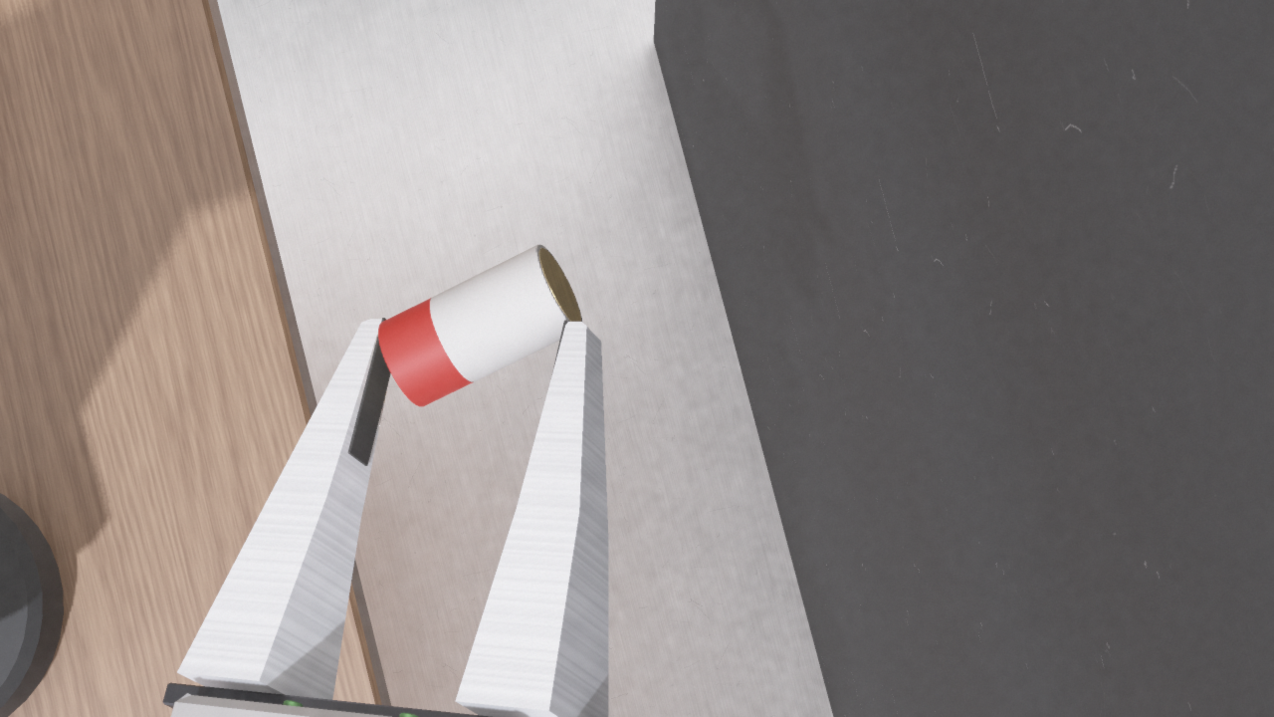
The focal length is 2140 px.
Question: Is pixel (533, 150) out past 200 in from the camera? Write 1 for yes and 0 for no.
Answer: 0

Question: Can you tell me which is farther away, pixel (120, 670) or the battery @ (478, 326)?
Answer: pixel (120, 670)

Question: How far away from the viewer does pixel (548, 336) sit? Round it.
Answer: 23 in

